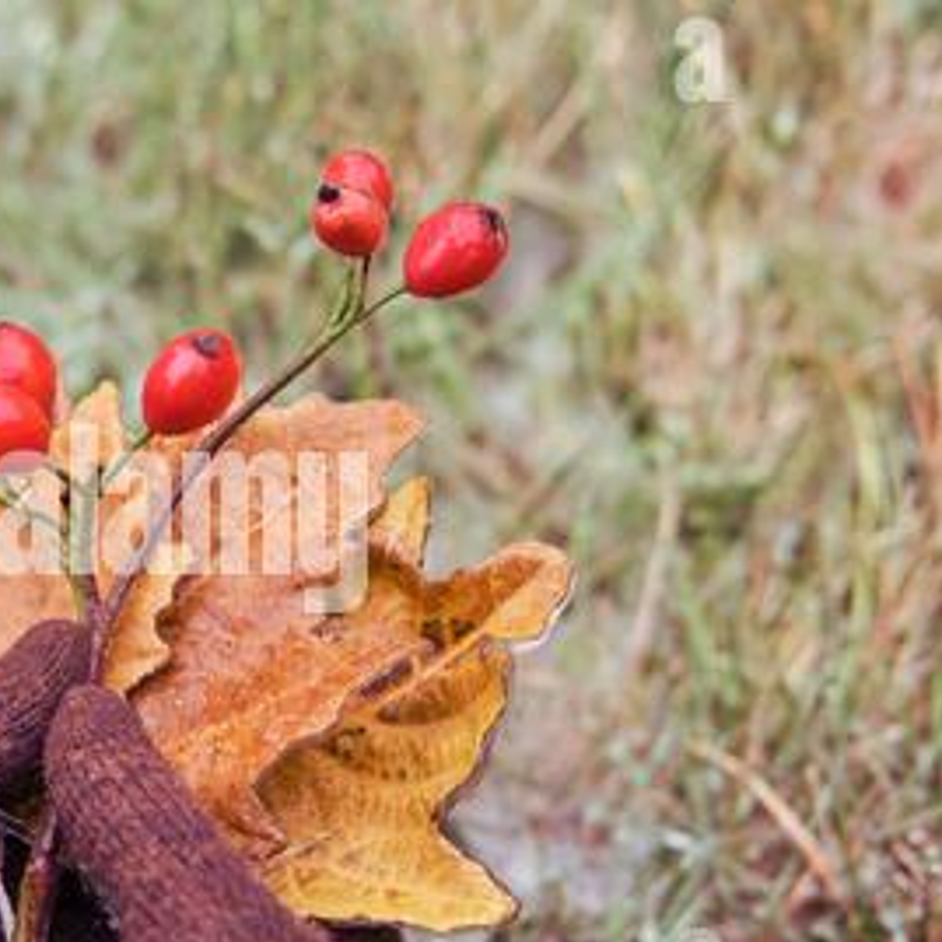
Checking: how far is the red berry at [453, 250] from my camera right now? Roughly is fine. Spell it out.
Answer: Six hundred one millimetres.
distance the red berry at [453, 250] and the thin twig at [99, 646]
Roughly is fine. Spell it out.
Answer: One hundred thirteen millimetres.
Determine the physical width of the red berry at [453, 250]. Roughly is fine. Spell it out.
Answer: Sixteen millimetres.
